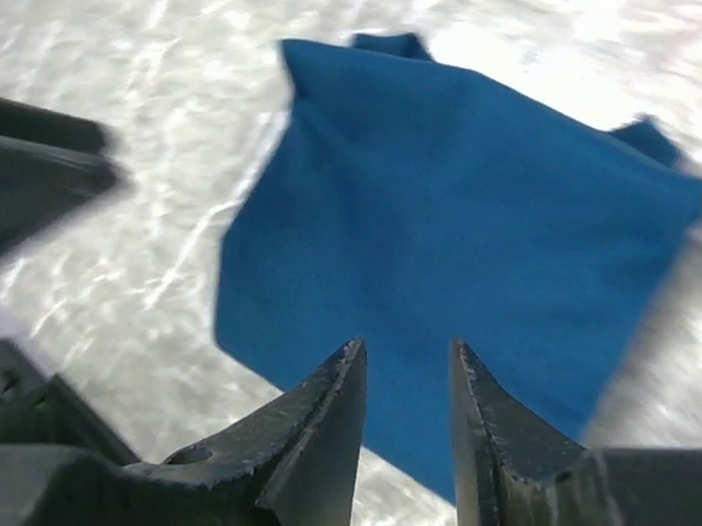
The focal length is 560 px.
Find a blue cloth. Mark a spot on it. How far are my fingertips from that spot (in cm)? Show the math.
Where the fingertips would meet: pixel (405, 354), depth ~ 14.9 cm
Blue cloth: pixel (429, 208), depth ~ 28.7 cm
Forward = object depth - fingertip depth = 28.7 - 14.9 = 13.8 cm
Right of the fingertips ~ 0.7 cm
Down from the fingertips ~ -5.7 cm
Distance = sqrt(forward**2 + right**2 + down**2) = sqrt(13.8**2 + 0.7**2 + (-5.7)**2) = 14.9 cm
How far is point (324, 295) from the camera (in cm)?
31.5
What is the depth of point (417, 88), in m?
0.272
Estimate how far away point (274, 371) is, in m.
0.332
